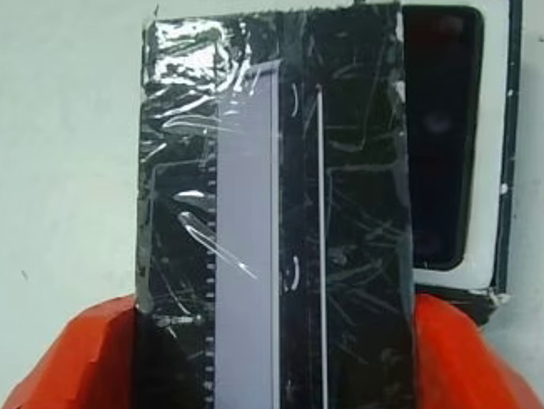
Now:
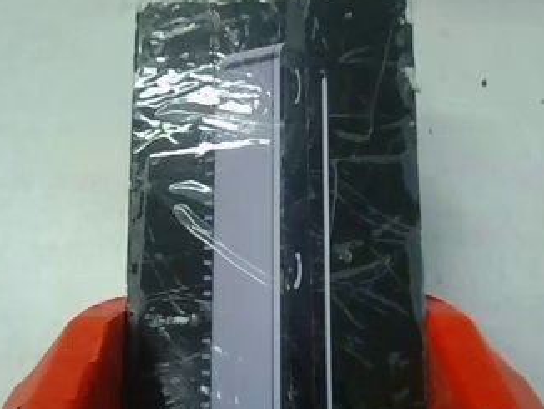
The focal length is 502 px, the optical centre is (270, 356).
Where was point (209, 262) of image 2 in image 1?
moved
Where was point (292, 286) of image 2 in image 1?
moved
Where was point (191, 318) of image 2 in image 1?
moved
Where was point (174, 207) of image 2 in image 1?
moved
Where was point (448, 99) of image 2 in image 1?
[539, 55]
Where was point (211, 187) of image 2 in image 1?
moved
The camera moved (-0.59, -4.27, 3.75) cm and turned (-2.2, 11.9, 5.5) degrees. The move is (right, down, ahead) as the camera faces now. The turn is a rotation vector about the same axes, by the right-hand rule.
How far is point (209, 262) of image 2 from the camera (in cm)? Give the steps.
Same point in image 1: it moved, so can't triangulate
Estimated depth ~ 10.5 cm
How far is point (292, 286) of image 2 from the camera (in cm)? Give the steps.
Same point in image 1: it moved, so can't triangulate
Estimated depth ~ 10.2 cm
